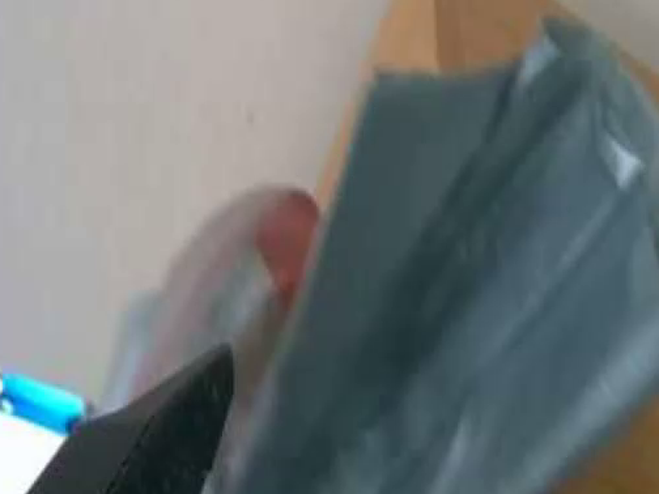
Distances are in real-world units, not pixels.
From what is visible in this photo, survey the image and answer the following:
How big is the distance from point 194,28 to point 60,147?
117mm

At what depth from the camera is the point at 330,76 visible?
41.7cm

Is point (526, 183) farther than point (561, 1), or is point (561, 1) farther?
point (561, 1)

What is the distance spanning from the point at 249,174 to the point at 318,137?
0.176 feet

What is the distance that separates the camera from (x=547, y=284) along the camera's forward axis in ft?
0.400

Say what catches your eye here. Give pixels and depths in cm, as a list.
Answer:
- packet [481,332]: 13.4 cm

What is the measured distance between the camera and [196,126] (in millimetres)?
442

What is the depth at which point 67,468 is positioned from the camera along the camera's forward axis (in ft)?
0.312

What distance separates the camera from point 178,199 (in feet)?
1.551

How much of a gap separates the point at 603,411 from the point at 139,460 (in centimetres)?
7.5

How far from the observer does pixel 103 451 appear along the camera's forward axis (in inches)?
3.83

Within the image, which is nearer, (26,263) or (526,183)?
(526,183)

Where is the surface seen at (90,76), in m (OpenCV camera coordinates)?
(-0.144, -0.079, 0.431)

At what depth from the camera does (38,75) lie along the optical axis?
0.433 metres

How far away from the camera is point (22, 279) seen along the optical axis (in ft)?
1.700

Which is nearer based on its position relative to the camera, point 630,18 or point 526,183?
point 526,183

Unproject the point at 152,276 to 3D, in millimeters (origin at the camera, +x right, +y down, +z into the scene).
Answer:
(-129, 17, 508)

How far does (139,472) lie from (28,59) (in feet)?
1.250
